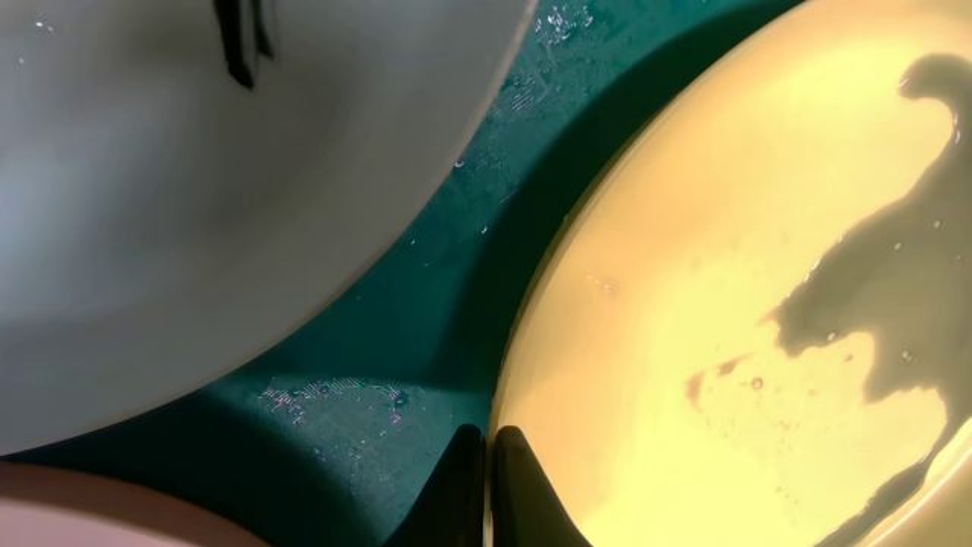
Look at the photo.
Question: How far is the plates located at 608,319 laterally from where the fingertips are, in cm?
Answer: right: 2.7 cm

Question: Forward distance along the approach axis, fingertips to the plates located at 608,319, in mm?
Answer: 21 mm

